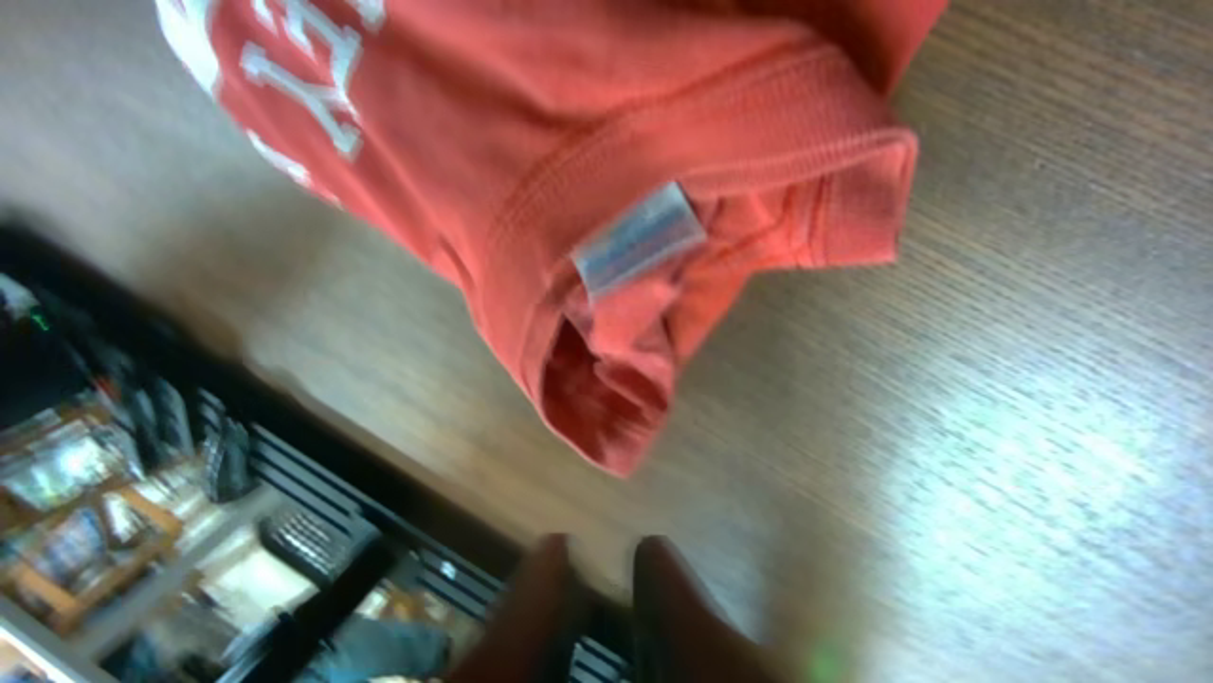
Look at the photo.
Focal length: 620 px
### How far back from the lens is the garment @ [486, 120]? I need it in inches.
6.4

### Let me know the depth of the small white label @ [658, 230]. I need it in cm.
15.9

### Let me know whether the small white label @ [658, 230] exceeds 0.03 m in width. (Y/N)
N

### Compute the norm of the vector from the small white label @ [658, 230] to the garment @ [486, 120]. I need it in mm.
54

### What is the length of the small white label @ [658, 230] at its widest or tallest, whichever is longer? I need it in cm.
3.3

